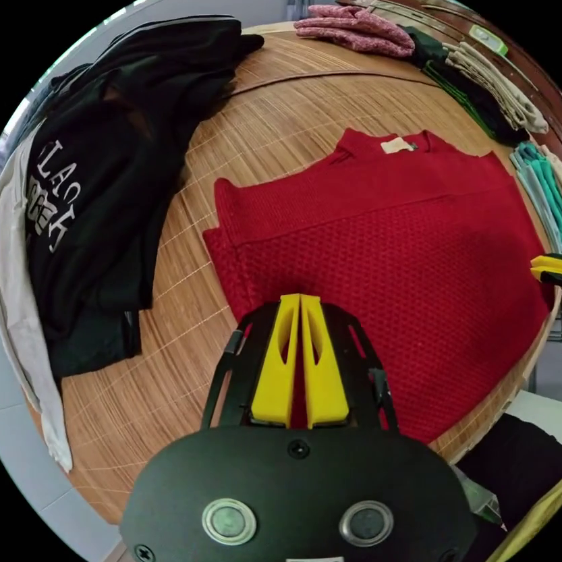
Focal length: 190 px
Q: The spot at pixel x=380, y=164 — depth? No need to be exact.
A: about 187 mm
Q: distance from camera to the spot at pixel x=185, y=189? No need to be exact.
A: about 217 mm
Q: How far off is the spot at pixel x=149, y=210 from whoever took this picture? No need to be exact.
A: about 191 mm
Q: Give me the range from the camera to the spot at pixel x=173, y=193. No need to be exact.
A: about 217 mm
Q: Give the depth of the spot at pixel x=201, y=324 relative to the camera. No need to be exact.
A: about 189 mm
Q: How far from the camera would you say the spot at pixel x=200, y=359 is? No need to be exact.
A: about 182 mm
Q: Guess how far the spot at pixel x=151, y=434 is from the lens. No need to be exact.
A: about 166 mm
